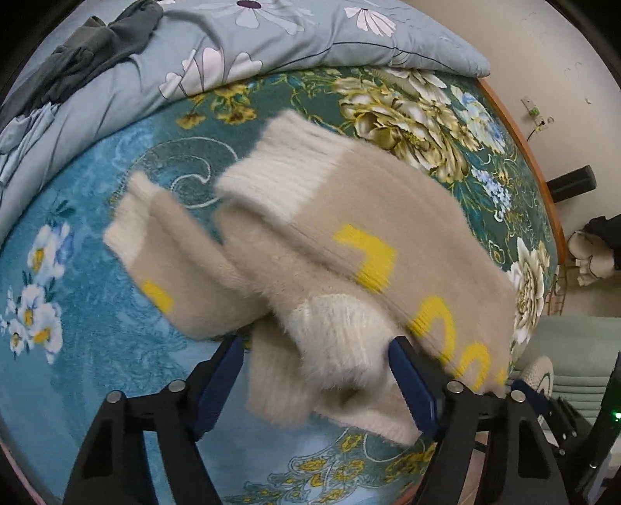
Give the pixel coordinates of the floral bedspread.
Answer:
(97,312)

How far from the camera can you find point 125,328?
0.542 ft

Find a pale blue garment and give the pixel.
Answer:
(23, 131)

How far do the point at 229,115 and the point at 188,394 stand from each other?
0.273 meters

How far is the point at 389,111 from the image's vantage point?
0.947 ft

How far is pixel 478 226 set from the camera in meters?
0.317

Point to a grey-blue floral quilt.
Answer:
(271, 43)

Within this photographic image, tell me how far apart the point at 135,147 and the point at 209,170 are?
0.106 metres

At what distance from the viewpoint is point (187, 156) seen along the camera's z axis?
0.664 feet

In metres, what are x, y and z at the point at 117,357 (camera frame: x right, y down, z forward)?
(-0.186, 0.083, 0.159)

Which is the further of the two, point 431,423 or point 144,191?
point 144,191

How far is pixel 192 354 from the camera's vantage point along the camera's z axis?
18.1 cm

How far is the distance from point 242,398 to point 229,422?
30mm

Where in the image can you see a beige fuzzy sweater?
[349, 251]

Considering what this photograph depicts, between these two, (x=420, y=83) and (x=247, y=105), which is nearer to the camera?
(x=247, y=105)

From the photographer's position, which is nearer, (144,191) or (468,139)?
(144,191)

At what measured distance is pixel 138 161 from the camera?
7.35 inches

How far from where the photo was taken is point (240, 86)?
0.223 m

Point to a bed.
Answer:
(97, 349)

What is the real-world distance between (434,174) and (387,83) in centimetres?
18.4

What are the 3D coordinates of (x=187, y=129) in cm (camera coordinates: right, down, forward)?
(-13.9, -15.6, 20.4)

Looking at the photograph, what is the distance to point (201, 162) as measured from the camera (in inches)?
8.11
